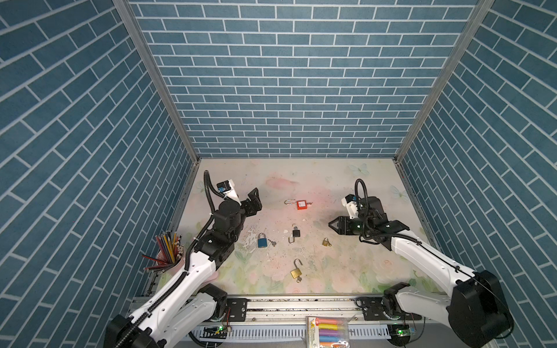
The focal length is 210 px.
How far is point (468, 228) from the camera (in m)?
0.793
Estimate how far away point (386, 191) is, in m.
1.097
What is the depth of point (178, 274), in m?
0.484
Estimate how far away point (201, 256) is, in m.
0.530
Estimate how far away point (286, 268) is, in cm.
85.0
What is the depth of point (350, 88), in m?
0.945
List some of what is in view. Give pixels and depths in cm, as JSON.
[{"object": "large brass padlock", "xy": [296, 273], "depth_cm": 84.0}, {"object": "red padlock with key", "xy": [301, 205], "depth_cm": 101.4}, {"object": "black padlock with key", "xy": [296, 232], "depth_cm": 94.3}]
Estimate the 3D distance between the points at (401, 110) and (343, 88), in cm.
32.6
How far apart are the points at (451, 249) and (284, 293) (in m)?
0.703
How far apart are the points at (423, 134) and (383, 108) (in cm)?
25.1
